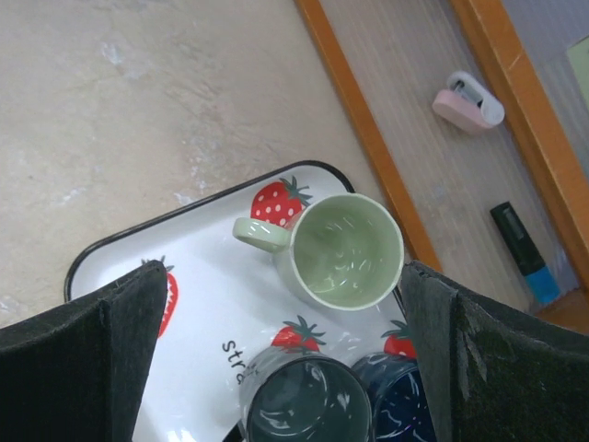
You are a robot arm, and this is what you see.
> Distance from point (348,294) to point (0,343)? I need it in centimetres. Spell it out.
Twenty-eight centimetres
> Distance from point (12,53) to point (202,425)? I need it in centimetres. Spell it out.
Thirty-six centimetres
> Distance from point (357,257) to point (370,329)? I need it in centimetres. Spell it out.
Seven centimetres
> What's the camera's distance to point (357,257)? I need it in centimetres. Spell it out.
Thirty-six centimetres
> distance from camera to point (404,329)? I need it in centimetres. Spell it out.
Thirty-eight centimetres
